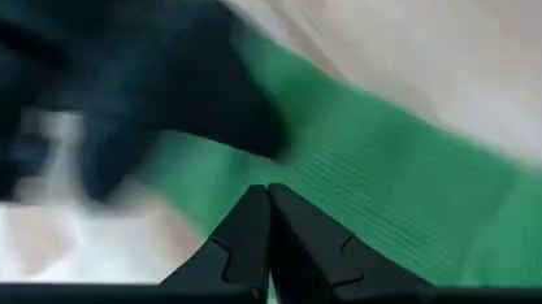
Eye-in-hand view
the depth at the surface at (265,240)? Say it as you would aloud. seven centimetres
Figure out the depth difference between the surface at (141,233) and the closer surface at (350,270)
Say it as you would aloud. fifteen centimetres
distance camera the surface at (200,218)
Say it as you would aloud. twenty centimetres
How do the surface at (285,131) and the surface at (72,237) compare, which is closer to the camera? the surface at (285,131)
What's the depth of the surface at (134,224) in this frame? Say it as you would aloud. twenty-two centimetres
